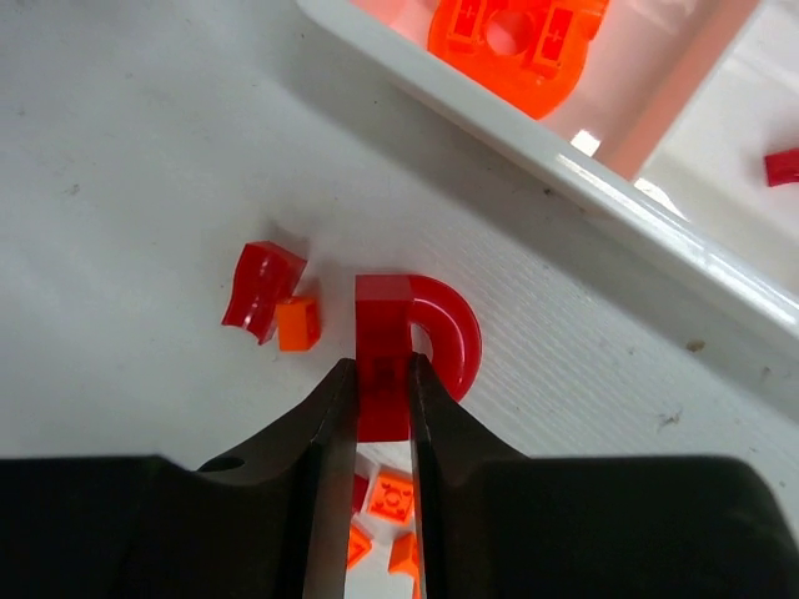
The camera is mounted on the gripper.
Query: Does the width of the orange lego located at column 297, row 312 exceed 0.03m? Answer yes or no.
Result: no
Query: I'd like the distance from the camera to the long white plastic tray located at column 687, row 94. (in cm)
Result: approximately 11.8cm
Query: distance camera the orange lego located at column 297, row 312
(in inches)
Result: approximately 6.2in
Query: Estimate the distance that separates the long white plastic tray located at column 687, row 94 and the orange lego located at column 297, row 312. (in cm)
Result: approximately 12.2cm
